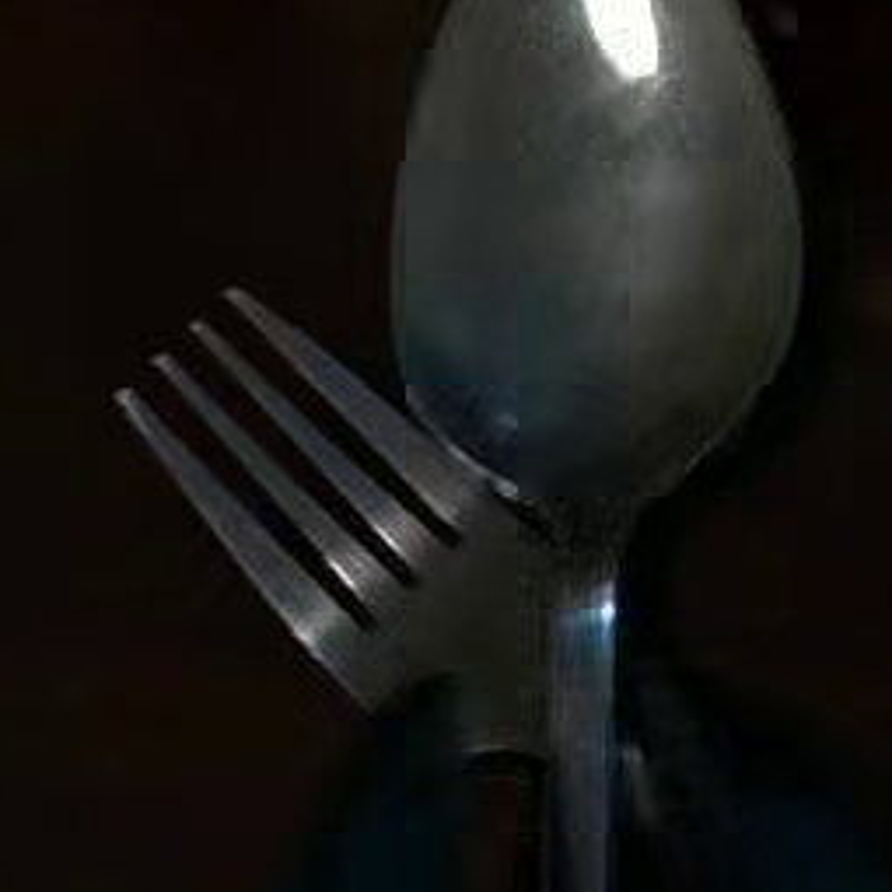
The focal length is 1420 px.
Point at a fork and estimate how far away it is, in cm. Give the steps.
Location: (400, 596)
Opposite edges: (280, 618), (446, 452)
Size in pixels = sqrt((446 - 280)^2 + (618 - 452)^2) = 235 px
True size ≈ 2.0 cm
Distance from the camera = focal length * true size / size in pixels = 1420 * 2.0 / 235 = 12.1 cm
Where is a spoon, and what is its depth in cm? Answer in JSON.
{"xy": [596, 239], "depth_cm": 10.9}
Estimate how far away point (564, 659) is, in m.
0.104
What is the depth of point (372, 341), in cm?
12.5
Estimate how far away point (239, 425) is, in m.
0.127
